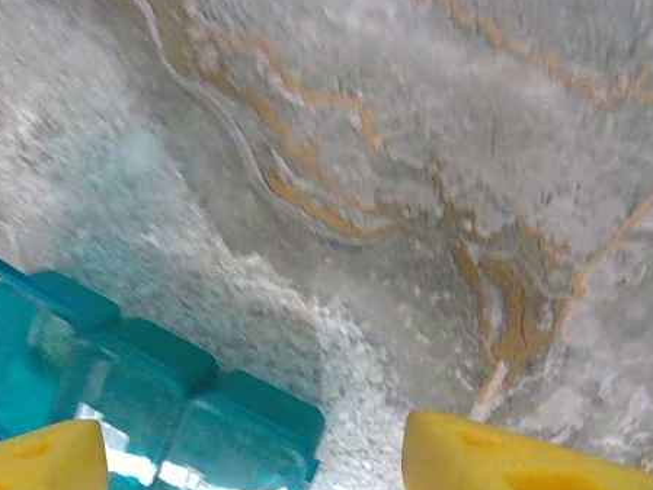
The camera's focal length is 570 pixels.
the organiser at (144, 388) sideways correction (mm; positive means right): -23
